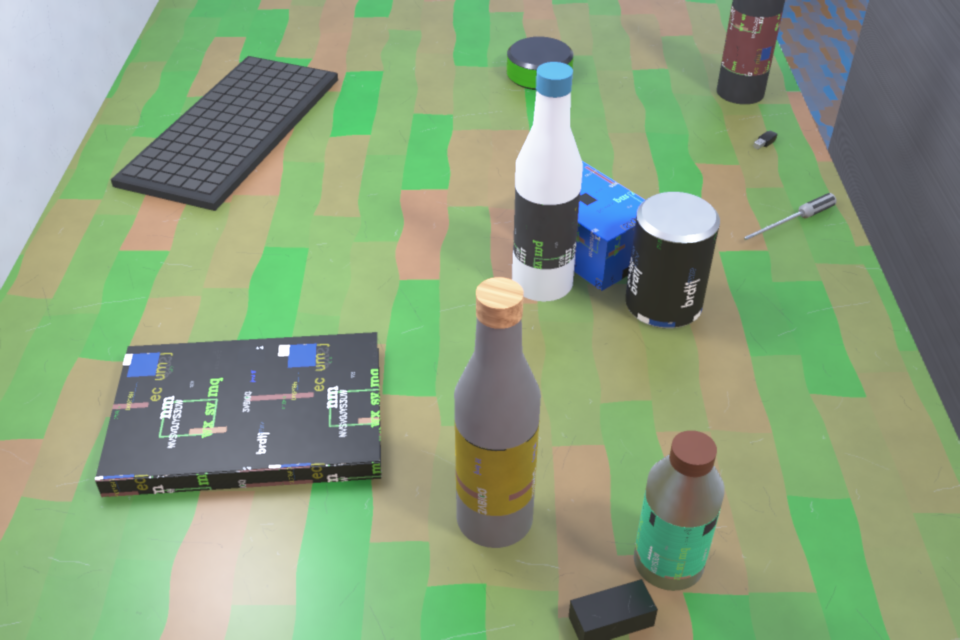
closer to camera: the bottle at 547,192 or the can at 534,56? bottle
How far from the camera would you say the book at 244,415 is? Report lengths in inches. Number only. 33.0
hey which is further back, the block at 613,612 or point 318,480 point 318,480
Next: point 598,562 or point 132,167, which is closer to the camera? point 598,562
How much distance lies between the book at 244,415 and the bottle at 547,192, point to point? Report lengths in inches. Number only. 12.8
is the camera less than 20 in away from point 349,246 no
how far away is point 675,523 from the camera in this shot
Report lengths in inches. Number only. 27.1
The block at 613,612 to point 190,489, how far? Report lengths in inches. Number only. 13.7
